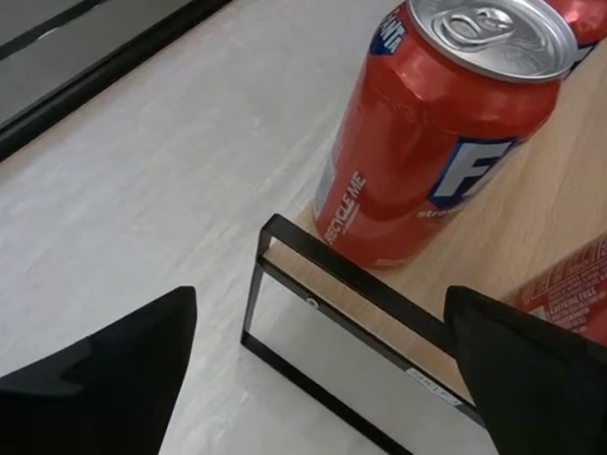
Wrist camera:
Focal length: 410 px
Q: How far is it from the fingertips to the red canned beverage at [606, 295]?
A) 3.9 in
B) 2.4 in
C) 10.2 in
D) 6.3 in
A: A)
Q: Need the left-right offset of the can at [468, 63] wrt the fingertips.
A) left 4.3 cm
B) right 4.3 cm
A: B)
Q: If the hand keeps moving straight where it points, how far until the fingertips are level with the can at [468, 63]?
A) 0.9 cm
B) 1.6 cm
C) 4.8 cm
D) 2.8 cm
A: D)
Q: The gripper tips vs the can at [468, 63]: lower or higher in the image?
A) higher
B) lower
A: B)
